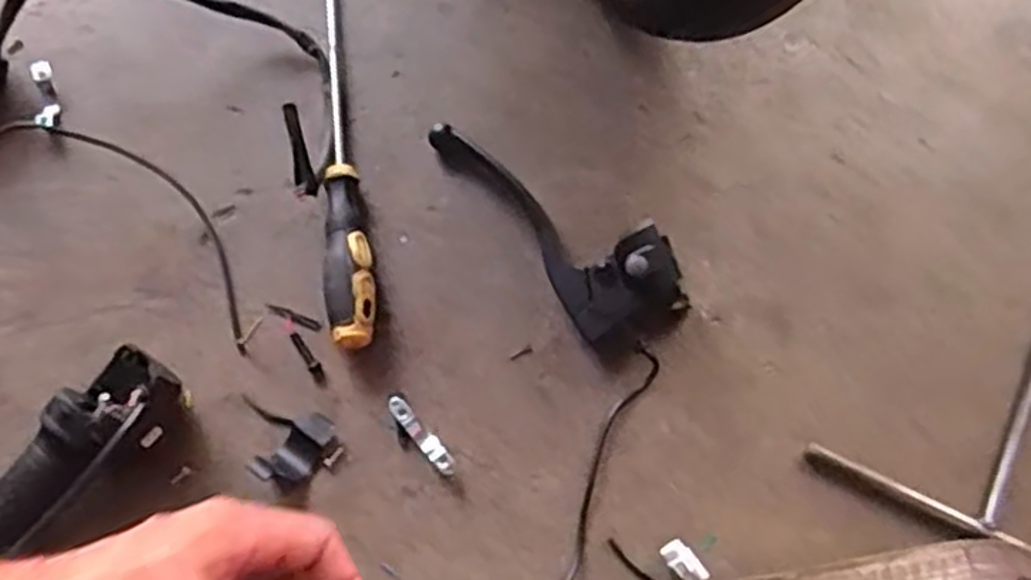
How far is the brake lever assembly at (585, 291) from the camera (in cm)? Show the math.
Opposite edges: (444, 123), (619, 342)
Physical size ≈ 16.0 cm
Apparent size = √((619 - 444)² + (342 - 123)²) = 280 px
Focal length ≈ 890 px
Depth = focal length × physical size / apparent size = 890 × 16.0 / 280 = 50.9 cm
